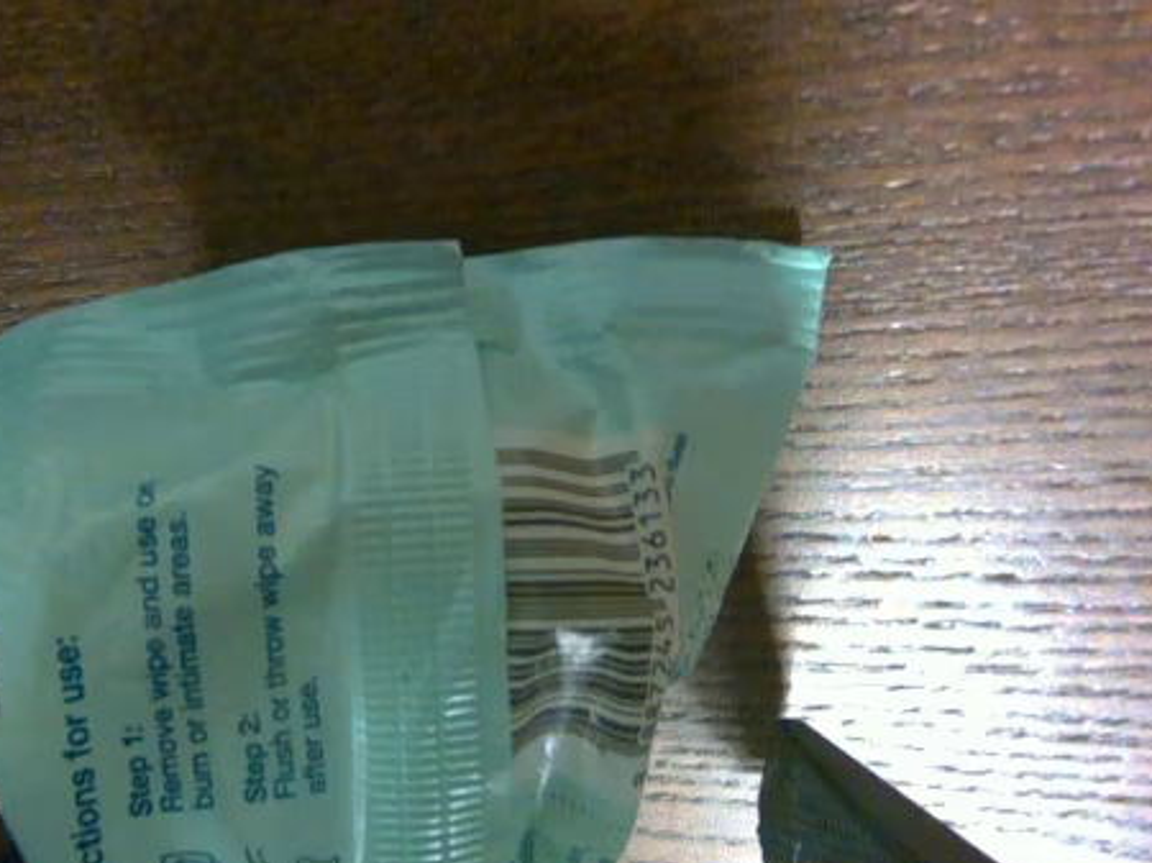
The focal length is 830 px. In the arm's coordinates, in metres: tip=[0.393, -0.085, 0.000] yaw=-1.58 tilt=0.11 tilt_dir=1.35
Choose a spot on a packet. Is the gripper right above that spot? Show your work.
Packet: at (300, 523)
Going straight down, the gripper lands at: (473, 711)
Offset right in the picture ≈ -0.009 m
Offset up in the picture ≈ 0.041 m
Picture right, in the arm's axes = (cos(yaw), sin(yaw)) = (cos(-1.58), sin(-1.58)) = (-0.009, -1.000)
Picture up, in the arm's axes = (-sin(yaw), cos(yaw)) = (1.000, -0.009)
Move = offset right × picture right + offset up × picture up = -0.009 × (-0.009, -1.000) + 0.041 × (1.000, -0.009) = (0.041, 0.009) m
New position = tip + move = (0.393, -0.085) + (0.041, 0.009) = (0.434, -0.076) m
Length of the move = √(0.041² + 0.009²) = 0.042 m
Lined up (within 0.02 m)? 0.042 ≥ 0.02, so no
